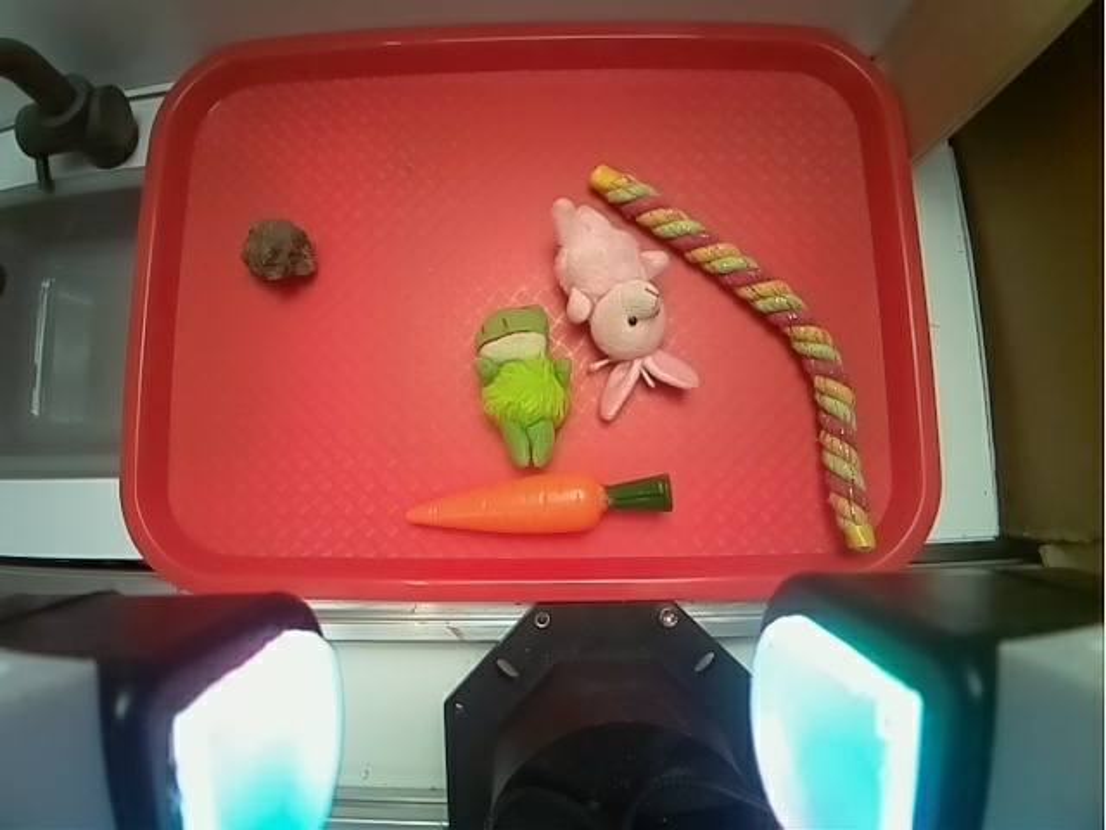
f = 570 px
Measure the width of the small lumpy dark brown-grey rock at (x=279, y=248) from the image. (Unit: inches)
~1.4 inches
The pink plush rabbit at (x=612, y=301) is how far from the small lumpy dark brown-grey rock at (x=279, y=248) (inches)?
~6.6 inches
